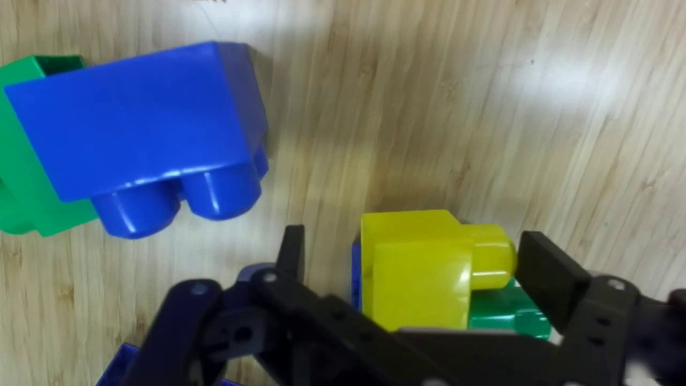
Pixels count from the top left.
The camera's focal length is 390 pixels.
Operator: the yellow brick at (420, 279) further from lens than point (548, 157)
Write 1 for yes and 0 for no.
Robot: 0
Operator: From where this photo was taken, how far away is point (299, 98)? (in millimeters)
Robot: 177
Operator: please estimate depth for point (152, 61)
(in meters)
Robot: 0.109
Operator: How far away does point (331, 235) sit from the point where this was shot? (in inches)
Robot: 7.9
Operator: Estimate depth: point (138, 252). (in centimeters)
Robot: 19.6
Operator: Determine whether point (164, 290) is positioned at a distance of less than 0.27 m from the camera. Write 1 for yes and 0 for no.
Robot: 1
